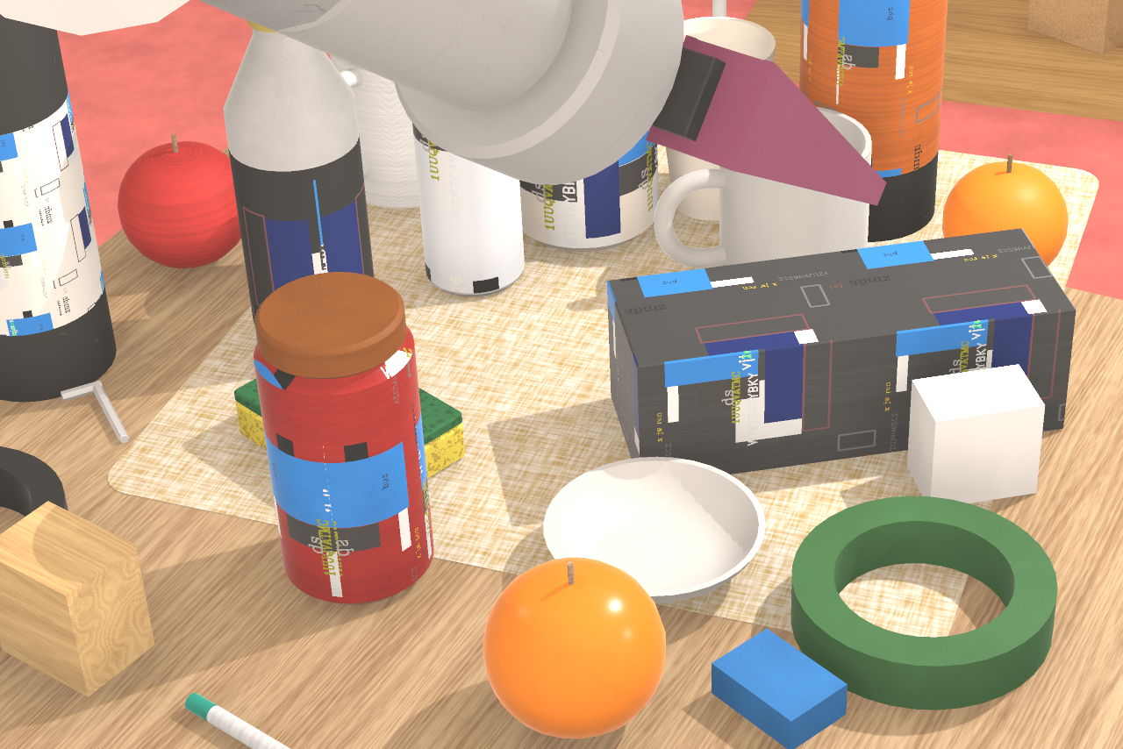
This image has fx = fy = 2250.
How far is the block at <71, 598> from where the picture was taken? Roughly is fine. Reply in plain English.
The depth is 917 mm.
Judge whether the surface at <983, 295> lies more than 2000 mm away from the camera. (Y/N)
N
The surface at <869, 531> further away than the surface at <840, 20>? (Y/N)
N
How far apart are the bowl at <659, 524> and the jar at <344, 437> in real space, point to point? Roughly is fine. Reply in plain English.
The distance is about 167 mm.
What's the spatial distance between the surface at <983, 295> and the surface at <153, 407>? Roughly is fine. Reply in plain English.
That's roughly 410 mm.
